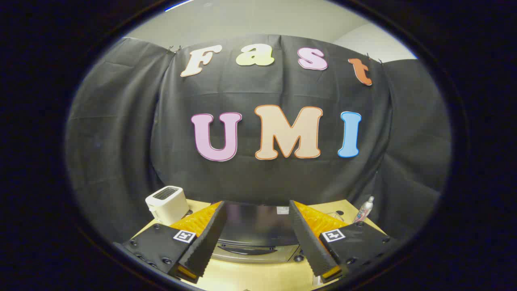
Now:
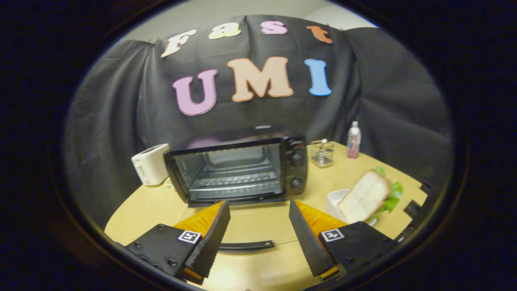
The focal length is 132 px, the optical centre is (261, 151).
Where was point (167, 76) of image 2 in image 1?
[186, 105]
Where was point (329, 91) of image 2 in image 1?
[357, 152]
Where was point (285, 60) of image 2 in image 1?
[320, 112]
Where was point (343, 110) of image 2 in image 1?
[364, 172]
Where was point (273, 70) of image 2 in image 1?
[304, 125]
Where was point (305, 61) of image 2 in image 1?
[341, 114]
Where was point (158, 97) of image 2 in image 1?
[173, 128]
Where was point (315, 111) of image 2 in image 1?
[337, 174]
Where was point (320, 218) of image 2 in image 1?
on the gripper
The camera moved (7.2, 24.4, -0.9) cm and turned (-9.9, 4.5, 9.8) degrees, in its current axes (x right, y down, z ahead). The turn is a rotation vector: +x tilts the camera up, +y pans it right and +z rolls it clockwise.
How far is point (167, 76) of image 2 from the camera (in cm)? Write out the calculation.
Same point in image 1: (186, 105)
Lens distortion: too large to triangulate
Depth by eye ~ 56.8 cm
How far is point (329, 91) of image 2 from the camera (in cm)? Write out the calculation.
Same point in image 1: (357, 152)
Lens distortion: too large to triangulate
Depth by eye ~ 71.5 cm
